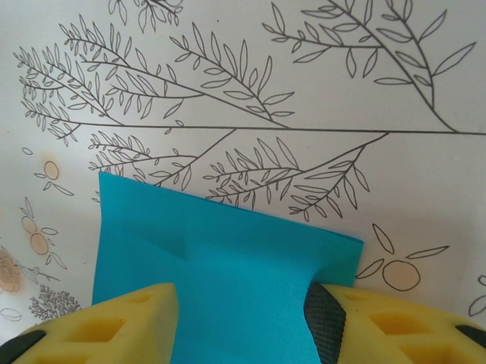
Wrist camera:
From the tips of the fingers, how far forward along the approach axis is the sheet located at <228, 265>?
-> 1.0 centimetres
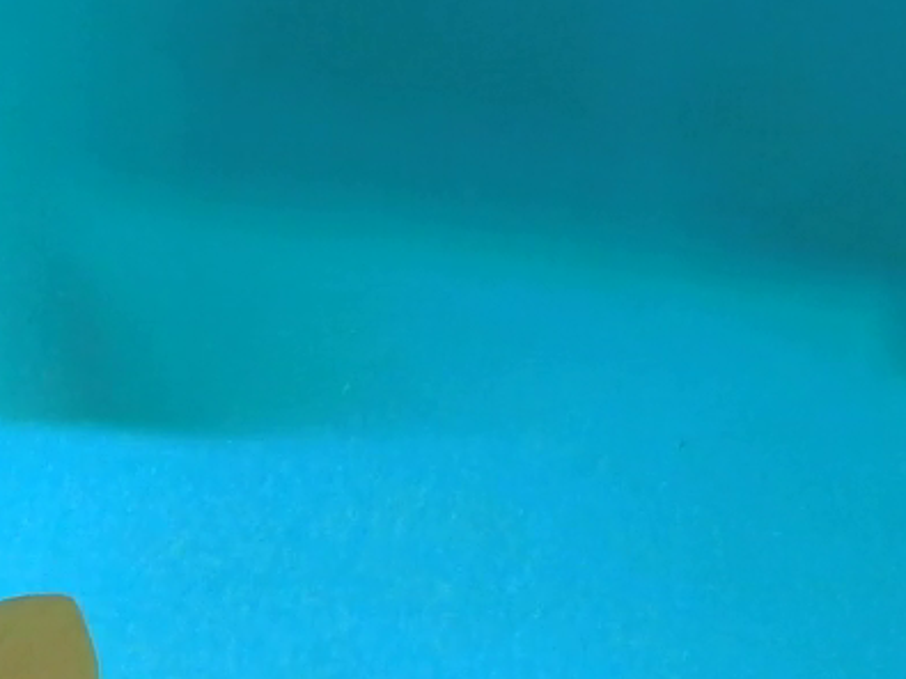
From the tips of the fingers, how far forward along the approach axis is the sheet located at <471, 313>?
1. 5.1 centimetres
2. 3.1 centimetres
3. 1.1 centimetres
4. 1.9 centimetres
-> 2.
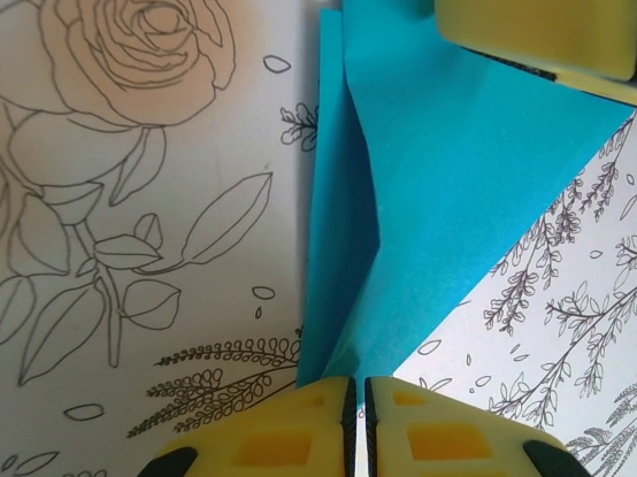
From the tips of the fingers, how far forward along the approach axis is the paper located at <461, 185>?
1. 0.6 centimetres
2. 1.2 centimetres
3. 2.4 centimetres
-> 3.
